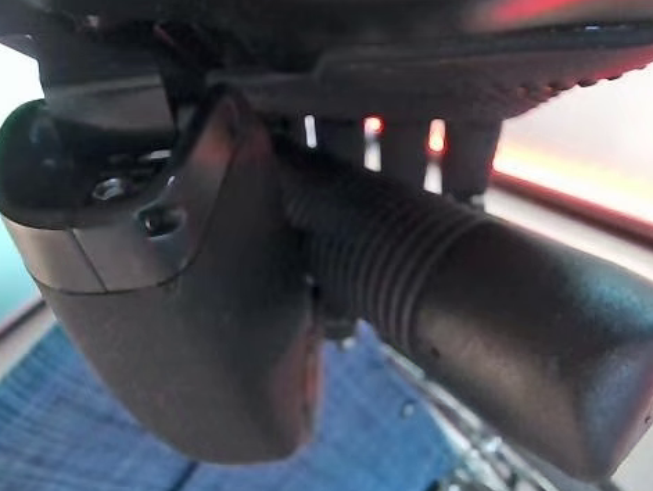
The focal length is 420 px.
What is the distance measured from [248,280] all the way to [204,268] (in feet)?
0.033

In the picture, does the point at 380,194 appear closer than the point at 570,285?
No

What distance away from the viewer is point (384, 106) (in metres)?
0.074

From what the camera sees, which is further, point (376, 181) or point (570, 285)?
point (376, 181)

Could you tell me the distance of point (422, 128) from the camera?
10.3 centimetres

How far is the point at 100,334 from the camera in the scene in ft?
0.211

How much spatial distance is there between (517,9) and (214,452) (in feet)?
0.294

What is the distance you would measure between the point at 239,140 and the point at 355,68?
21 mm

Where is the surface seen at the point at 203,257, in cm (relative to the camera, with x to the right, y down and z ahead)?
(-1.8, 0.2, 6.1)

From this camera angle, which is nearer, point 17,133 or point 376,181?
point 17,133

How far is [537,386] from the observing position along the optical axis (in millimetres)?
59

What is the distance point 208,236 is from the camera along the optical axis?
0.061 m

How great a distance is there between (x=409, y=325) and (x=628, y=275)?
1.44 inches

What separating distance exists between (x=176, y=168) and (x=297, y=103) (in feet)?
0.083

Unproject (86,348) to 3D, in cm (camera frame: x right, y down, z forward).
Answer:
(-3.7, 1.6, 6.7)

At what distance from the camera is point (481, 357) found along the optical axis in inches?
2.54

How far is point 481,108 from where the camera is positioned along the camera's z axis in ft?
0.251

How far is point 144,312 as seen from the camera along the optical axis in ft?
0.203

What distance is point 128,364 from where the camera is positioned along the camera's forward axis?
0.224 feet

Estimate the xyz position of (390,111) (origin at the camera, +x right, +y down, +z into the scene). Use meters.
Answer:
(0.012, -0.025, 0.077)
